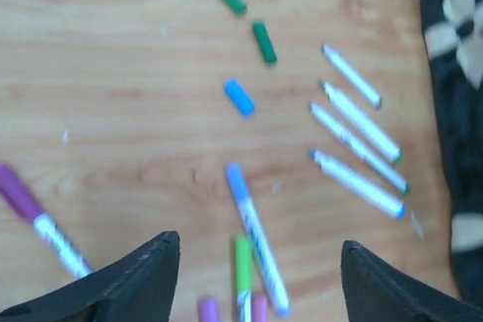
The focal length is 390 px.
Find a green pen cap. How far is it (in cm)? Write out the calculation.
Position in the image: (241, 243)
Endpoints: (244, 236), (244, 290)
Apparent size = 290 - 236 = 54 px
True size ≈ 4.0 cm
Depth = focal length × true size / apparent size = 390 × 4.0 / 54 = 28.9 cm
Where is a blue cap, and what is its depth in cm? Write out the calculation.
Position in the image: (236, 178)
Endpoints: (230, 165), (243, 198)
Apparent size = √((243 - 230)² + (198 - 165)²) = 35 px
True size ≈ 2.8 cm
Depth = focal length × true size / apparent size = 390 × 2.8 / 35 = 31.2 cm
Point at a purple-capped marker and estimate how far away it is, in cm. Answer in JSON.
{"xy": [209, 309], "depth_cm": 26.7}
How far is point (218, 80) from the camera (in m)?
0.34
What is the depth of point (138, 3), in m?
0.32
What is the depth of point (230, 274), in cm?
29.0
